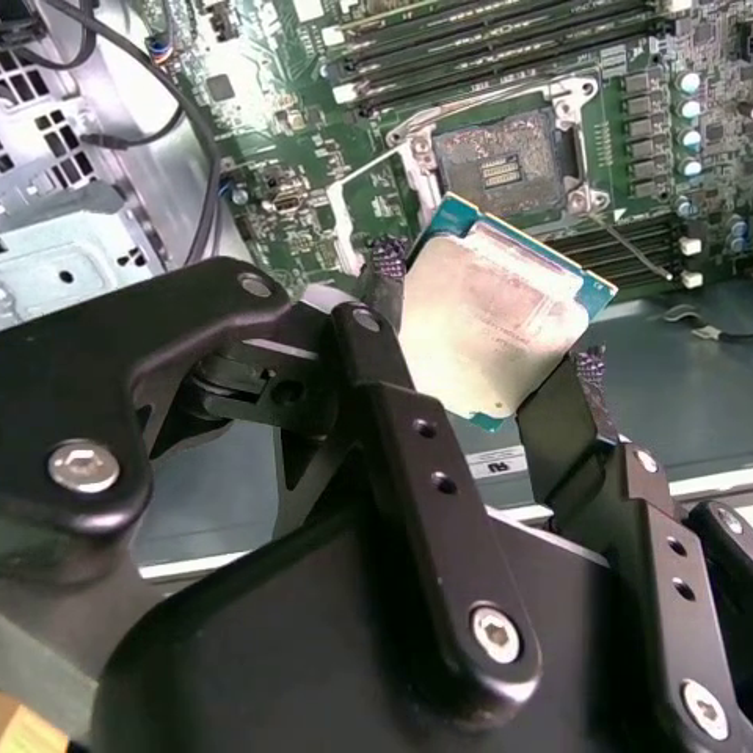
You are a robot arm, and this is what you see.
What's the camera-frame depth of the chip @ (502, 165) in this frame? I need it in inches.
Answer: 12.2 inches
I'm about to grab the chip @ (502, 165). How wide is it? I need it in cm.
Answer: 5.8 centimeters
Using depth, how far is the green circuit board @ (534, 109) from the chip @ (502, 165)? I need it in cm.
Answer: 3.0 centimeters
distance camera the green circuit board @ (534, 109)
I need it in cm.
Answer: 29.4 centimeters
